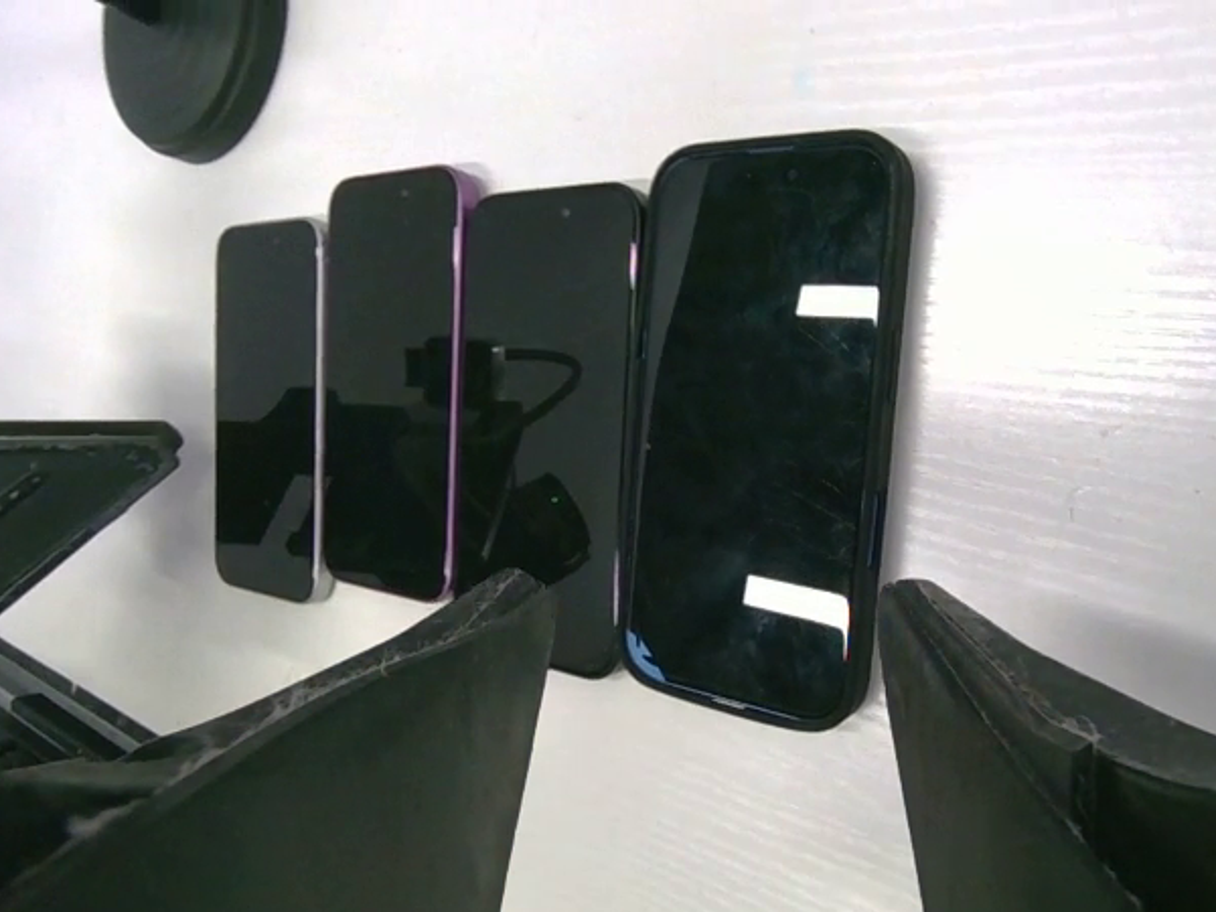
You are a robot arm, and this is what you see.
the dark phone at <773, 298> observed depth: 22.7 centimetres
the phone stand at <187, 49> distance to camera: 34.9 centimetres
